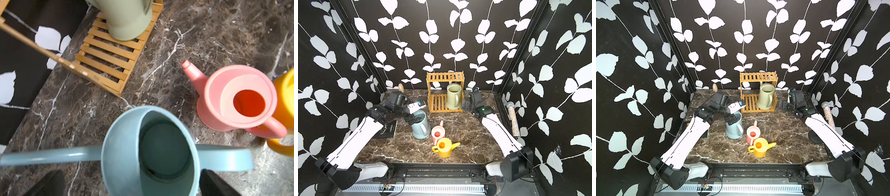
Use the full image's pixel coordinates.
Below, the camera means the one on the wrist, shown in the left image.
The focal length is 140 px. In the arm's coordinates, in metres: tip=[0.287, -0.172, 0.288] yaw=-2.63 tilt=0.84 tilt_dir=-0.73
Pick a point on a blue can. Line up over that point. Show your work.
Blue can: at (124, 148)
Going straight down, the gripper lands at: (170, 153)
Gap right in the picture ≈ -0.027 m
Gap up in the picture ≈ 0.015 m
Picture right, in the arm's axes = (cos(yaw), sin(yaw)) = (cos(-2.63), sin(-2.63)) = (-0.872, -0.490)
Picture up, in the arm's axes = (-sin(yaw), cos(yaw)) = (0.490, -0.872)
Move = gap right × picture right + gap up × picture up = -0.027 × (-0.872, -0.490) + 0.015 × (0.490, -0.872) = (0.031, 0.000) m
Target = tip + move = (0.287, -0.172) + (0.031, 0.000) = (0.318, -0.172) m
Distance to move = √(0.031² + 0.000²) = 0.031 m
Already lined up (within 0.02 m)? 0.031 ≥ 0.02, so no
